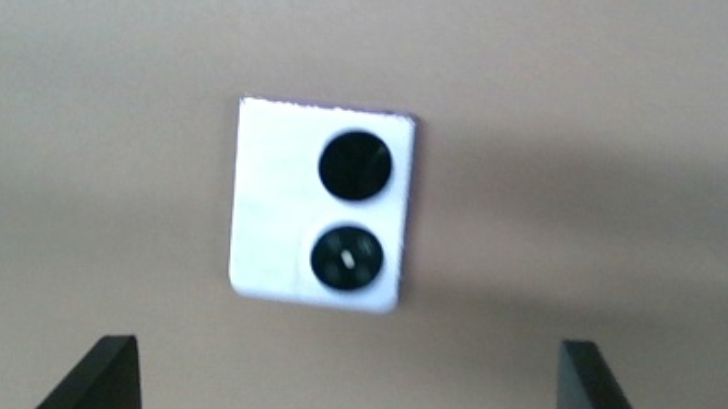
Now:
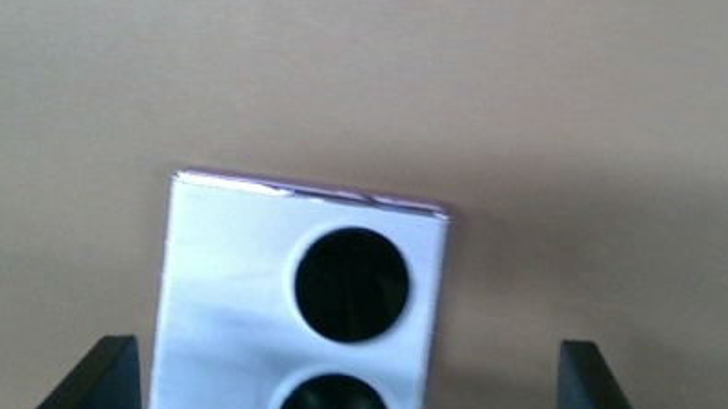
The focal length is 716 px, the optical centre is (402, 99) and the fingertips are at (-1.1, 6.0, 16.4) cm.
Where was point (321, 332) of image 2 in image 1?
[336, 196]
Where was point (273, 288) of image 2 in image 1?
[306, 169]
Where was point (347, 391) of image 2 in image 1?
[355, 232]
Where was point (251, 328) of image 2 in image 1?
[293, 195]
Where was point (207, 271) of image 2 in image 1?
[264, 161]
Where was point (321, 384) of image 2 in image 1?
[338, 228]
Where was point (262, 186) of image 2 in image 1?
[297, 105]
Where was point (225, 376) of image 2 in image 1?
[278, 227]
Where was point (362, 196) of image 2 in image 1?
[361, 111]
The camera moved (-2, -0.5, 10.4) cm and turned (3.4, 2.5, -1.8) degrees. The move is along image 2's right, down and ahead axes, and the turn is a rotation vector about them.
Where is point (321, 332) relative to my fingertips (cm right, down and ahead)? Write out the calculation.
In image 1: (336, 196)
Lens distortion: small
With the camera's turn undone = (336, 196) rotated by (-3.4, -2.5, 1.8) degrees = (300, 238)
Shift in y = 238 - 332 = -94 px
Pixels from centre = 238 - 99 = 139 px
Depth = (focal length * move down - pixels from centre * move ahead) / shift = (716 * (-0.5) - 139 * 10.4) / (-94) = (-358 - 1445.6) / (-94) = -1803.6 / (-94) = 19.2 cm
Right of the camera = (x - centre x) * depth / focal length = (321 - 402) * 19.2 / 716 = -2.2 cm
Down from the camera = (y - centre y) * depth / focal length = (332 - 99) * 19.2 / 716 = 6.2 cm
From the fingertips = (right, down, depth) - fingertips = (-2.2, 6.2, 19.2) - (-1.1, 6.0, 16.4) = (-1.1, 0.2, 2.8) cm
If I closed now, would that point be between the fingertips? no
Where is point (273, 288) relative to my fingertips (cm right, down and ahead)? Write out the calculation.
In image 1: (306, 169)
Lens distortion: small
With the camera's turn undone = (306, 169) rotated by (-3.4, -2.5, 1.8) degrees = (270, 209)
Shift in y = 209 - 288 = -79 px
Pixels from centre = 209 - 99 = 110 px
Depth = (focal length * move down - pixels from centre * move ahead) / shift = (716 * (-0.5) - 110 * 10.4) / (-79) = (-358 - 1144) / (-79) = -1502 / (-79) = 19.0 cm
Right of the camera = (x - centre x) * depth / focal length = (273 - 402) * 19.0 / 716 = -3.4 cm
Down from the camera = (y - centre y) * depth / focal length = (288 - 99) * 19.0 / 716 = 5.0 cm
From the fingertips = (right, down, depth) - fingertips = (-3.4, 5.0, 19.0) - (-1.1, 6.0, 16.4) = (-2.3, -1.0, 2.6) cm
If I closed now, would that point be between the fingertips? no
